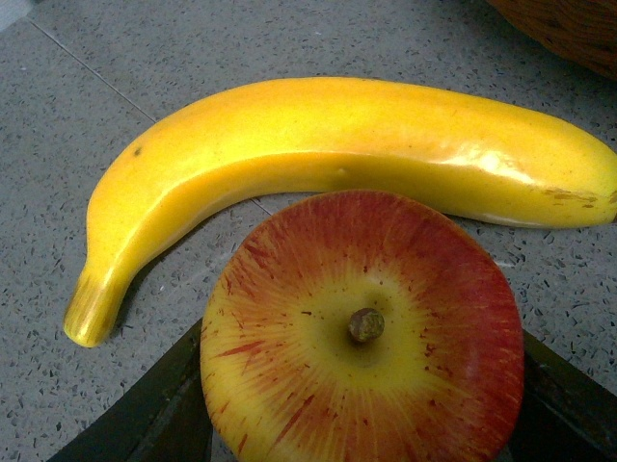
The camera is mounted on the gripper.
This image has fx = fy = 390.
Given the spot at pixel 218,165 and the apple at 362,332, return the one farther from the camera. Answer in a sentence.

It would be the spot at pixel 218,165.

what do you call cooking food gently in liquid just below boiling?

simmering

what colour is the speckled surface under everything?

grey

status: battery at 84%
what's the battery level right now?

the battery is at 84%.

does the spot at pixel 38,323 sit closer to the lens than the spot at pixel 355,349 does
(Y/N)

N

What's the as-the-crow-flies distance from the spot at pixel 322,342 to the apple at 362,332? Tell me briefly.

Somewhere around 0.007m.

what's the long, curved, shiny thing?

a banana

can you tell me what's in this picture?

a red and yellow apple sits in front of a yellow banana on a speckled grey surface, with part of a brown woven item in the top right corner.

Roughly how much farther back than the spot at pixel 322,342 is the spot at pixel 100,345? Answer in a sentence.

The spot at pixel 100,345 sits 0.079m further back.

